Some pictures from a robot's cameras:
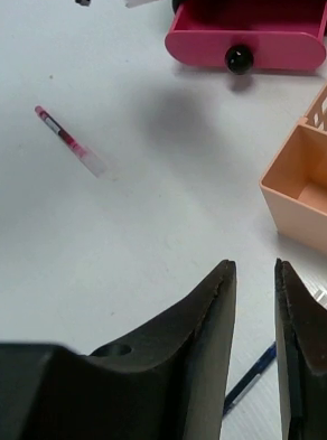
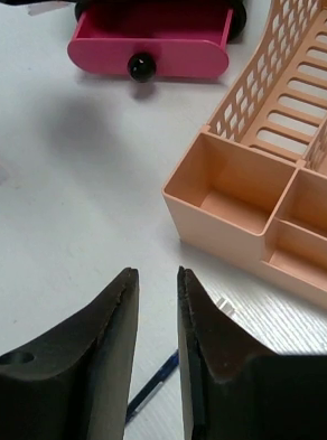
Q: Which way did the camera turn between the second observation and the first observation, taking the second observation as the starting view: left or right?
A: left
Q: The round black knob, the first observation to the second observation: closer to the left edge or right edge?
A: left edge
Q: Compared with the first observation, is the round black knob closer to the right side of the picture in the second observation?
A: no
